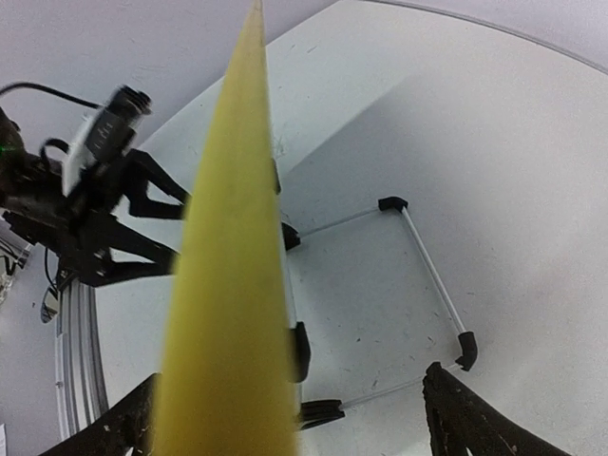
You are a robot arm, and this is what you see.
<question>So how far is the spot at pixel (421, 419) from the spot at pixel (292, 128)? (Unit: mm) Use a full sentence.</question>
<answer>In the real scene, the spot at pixel (421, 419) and the spot at pixel (292, 128) are separated by 353mm, point to point.</answer>
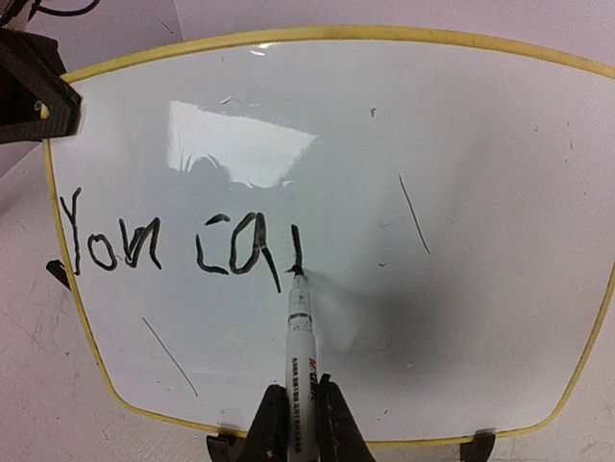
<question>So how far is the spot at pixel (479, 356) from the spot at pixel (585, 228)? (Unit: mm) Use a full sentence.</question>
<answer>In the real scene, the spot at pixel (479, 356) and the spot at pixel (585, 228) are separated by 75mm, point to point.</answer>
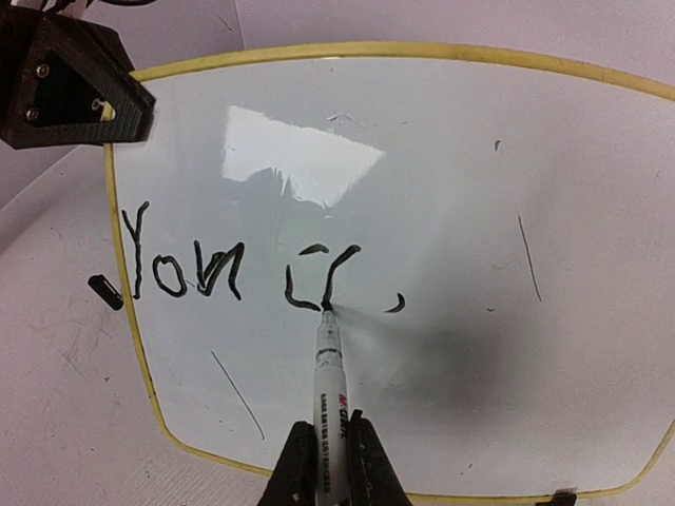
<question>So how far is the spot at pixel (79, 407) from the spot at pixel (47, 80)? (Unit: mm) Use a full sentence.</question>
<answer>In the real scene, the spot at pixel (79, 407) and the spot at pixel (47, 80) are separated by 244mm, point to point.</answer>
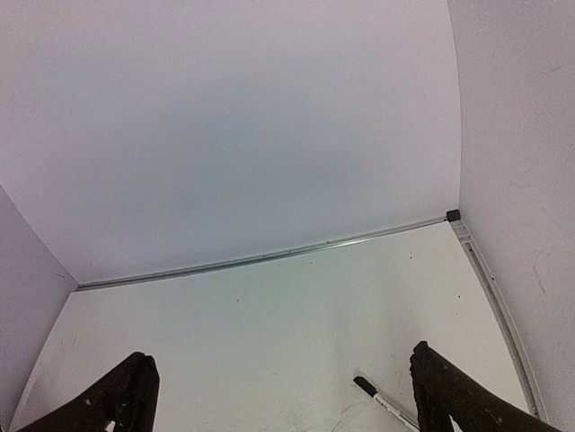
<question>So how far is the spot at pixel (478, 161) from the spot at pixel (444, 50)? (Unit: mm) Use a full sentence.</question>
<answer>In the real scene, the spot at pixel (478, 161) and the spot at pixel (444, 50) are separated by 200mm, point to point.</answer>
